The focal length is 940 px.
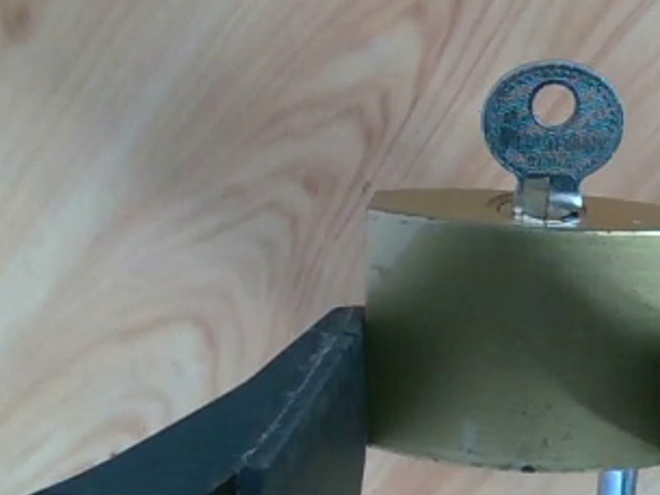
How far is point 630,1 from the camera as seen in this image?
192 mm

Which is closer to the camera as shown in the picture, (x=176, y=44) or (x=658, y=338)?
(x=658, y=338)

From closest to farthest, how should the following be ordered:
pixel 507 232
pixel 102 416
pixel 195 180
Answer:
pixel 507 232 < pixel 195 180 < pixel 102 416

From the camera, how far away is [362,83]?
0.210 metres

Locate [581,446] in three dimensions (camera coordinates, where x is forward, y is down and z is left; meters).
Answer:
(0.132, 0.029, -0.036)

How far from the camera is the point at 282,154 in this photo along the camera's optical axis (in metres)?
0.219

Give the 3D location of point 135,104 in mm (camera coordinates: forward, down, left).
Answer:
(224, -32, 42)

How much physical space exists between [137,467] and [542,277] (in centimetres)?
5.9

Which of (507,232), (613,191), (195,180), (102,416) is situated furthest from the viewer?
(102,416)

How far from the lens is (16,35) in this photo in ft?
0.742

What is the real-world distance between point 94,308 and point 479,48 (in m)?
0.111

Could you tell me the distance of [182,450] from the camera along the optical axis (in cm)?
9.6

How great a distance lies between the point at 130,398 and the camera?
24.4 centimetres

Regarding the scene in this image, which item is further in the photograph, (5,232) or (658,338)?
(5,232)

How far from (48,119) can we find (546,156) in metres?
0.139

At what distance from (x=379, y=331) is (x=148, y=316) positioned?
11.2cm

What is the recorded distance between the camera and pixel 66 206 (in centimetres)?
23.4

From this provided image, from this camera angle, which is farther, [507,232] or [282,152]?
[282,152]

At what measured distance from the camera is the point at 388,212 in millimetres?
131

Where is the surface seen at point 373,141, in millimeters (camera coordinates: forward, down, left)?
(213, -24, -10)

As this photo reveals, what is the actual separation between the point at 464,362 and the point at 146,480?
0.057 meters

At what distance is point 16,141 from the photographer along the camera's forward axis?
233 mm

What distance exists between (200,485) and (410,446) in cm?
6.0
